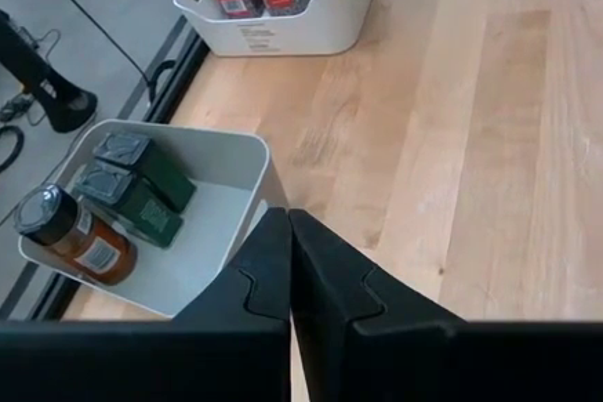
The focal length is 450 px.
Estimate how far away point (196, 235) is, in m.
0.39
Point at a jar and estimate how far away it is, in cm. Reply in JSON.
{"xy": [53, 220], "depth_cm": 32.6}
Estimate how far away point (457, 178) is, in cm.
33.3
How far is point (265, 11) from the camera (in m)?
0.54
